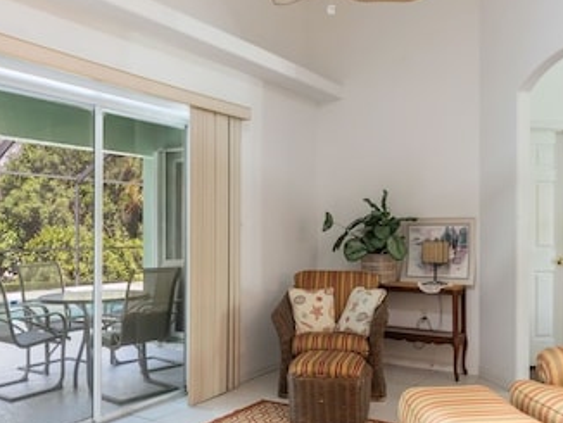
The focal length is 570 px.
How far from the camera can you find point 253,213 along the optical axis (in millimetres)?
4986

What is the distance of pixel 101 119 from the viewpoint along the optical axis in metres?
3.95

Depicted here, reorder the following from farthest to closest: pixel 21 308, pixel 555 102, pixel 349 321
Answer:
pixel 555 102 → pixel 349 321 → pixel 21 308

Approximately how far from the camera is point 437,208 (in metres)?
5.15

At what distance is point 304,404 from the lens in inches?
145

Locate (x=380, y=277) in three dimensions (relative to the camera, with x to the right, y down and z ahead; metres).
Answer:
(0.88, 0.58, 4.97)

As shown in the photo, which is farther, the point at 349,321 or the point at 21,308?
the point at 349,321

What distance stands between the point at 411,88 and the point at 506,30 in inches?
39.6

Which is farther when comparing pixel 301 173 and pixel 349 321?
pixel 301 173

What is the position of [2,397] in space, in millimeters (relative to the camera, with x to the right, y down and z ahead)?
(-1702, 1144, 3476)

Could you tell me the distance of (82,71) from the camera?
3472 mm

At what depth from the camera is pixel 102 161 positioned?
3.96m

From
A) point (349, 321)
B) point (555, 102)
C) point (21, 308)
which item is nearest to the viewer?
point (21, 308)

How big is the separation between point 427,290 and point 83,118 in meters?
2.94

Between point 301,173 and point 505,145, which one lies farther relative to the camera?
point 301,173

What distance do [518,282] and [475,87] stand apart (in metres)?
1.73

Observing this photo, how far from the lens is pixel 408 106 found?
17.5 feet

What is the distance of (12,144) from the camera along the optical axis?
3486 millimetres

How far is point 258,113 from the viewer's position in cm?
503

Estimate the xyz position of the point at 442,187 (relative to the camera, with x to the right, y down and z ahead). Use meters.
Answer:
(1.46, -0.21, 5.13)

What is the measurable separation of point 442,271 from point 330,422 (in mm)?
1960

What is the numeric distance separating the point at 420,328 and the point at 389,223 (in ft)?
3.38

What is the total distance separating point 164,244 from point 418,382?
238 centimetres
